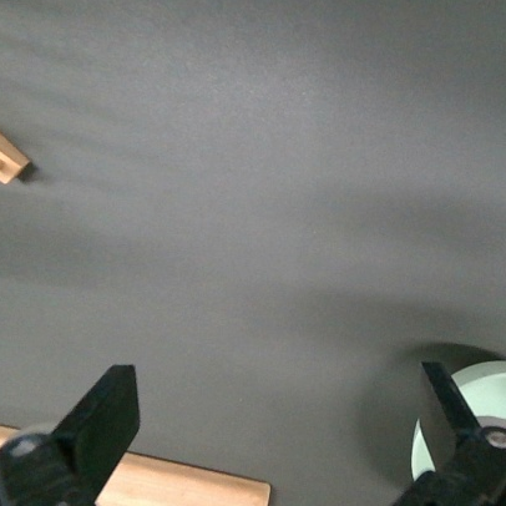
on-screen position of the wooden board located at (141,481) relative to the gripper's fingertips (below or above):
below
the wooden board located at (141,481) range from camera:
39.5 cm
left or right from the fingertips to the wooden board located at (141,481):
left
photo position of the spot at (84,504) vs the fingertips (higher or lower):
lower
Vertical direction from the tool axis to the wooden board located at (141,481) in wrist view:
down
